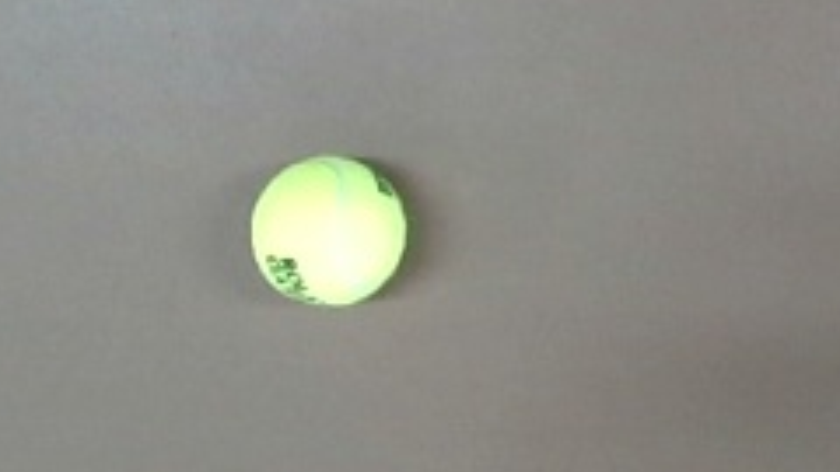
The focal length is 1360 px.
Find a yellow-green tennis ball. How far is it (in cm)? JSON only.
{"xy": [330, 215], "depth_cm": 59.2}
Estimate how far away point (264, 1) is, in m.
0.639
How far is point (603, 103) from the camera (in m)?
0.644
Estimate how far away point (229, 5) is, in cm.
63.9
